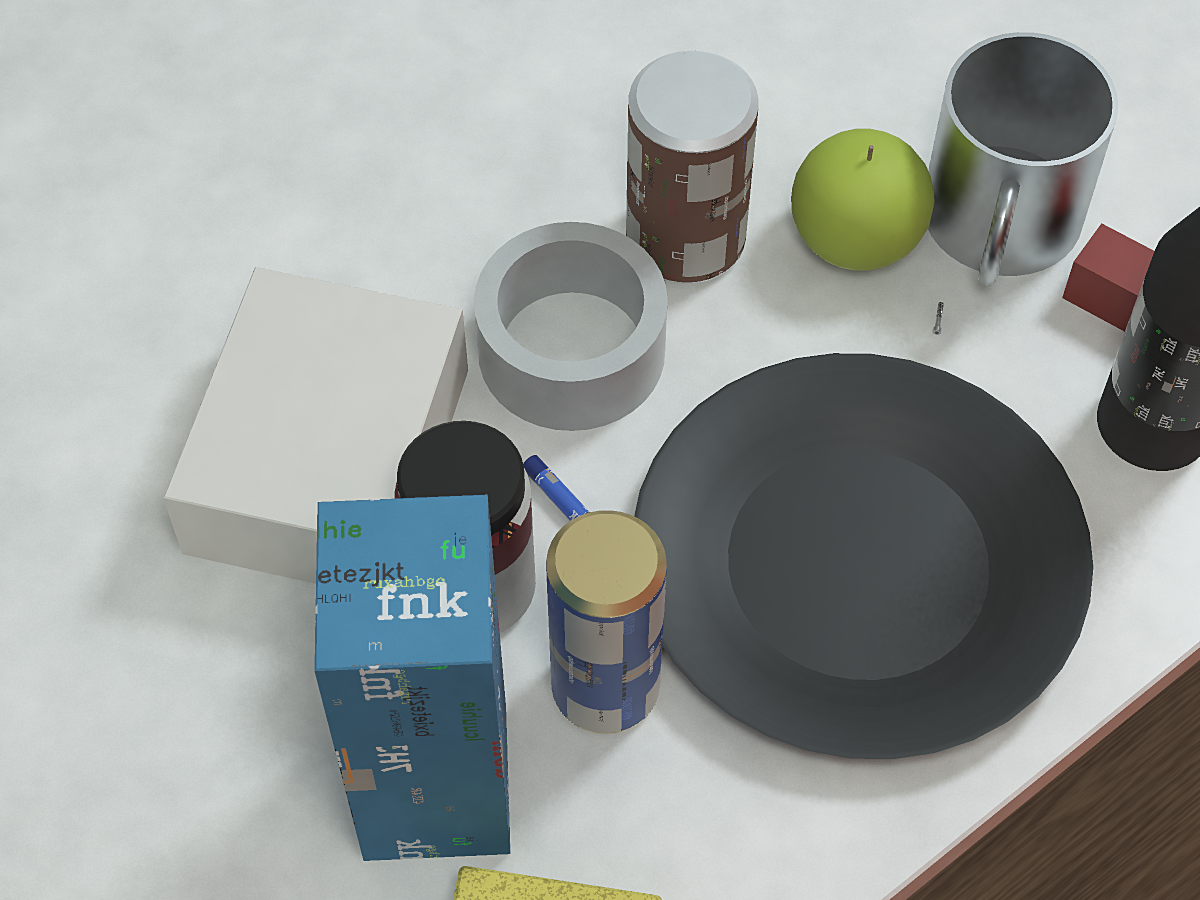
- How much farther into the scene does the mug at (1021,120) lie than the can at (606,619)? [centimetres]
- about 26.8 cm
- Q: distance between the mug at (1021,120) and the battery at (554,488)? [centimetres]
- about 34.2 cm
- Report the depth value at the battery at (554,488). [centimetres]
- about 113.3 cm
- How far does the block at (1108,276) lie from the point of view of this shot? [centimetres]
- about 117.2 cm
